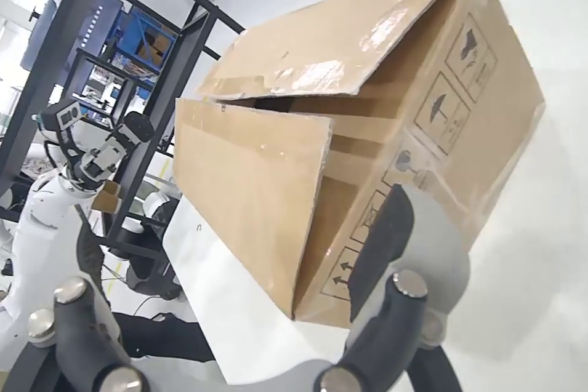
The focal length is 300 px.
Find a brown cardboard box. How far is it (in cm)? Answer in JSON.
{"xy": [406, 79], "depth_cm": 17.0}
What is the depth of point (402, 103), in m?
0.167
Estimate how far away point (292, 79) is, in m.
0.218
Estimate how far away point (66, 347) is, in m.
0.067
